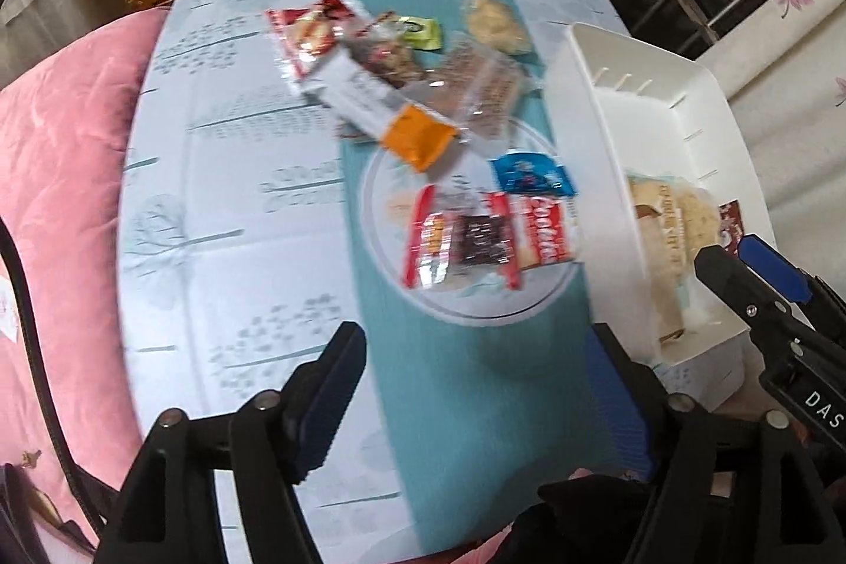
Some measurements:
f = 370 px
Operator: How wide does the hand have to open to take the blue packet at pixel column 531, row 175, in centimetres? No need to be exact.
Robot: 4
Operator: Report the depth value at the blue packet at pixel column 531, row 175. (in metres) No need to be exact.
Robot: 0.31
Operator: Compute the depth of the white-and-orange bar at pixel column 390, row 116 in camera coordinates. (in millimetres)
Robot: 265
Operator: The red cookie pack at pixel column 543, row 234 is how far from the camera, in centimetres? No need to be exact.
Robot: 31
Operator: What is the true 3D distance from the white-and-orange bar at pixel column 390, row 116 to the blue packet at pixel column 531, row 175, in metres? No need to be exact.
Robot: 0.13
